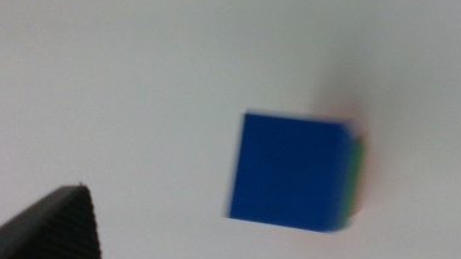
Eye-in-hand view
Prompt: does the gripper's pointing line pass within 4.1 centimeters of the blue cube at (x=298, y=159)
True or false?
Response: false

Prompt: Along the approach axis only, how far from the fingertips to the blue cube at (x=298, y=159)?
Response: 5.8 inches

